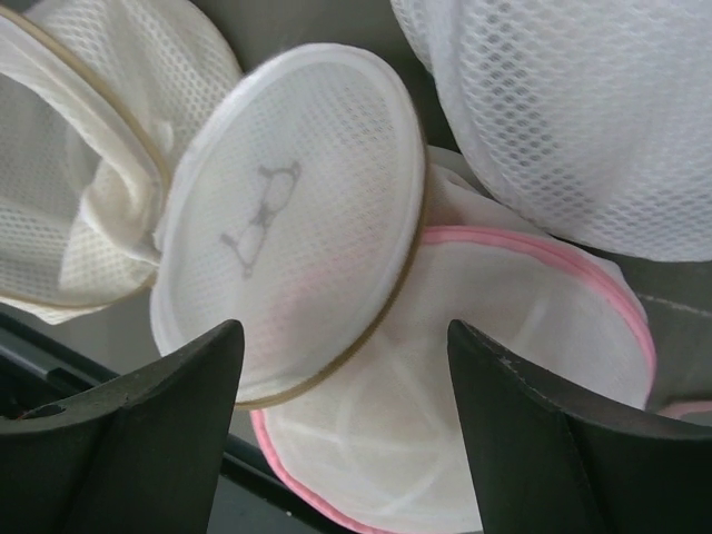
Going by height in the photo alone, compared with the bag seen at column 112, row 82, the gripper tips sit lower.
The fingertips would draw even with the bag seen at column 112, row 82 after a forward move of 14.3 centimeters.
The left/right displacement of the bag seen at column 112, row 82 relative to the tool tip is 12.4 centimeters to the left.
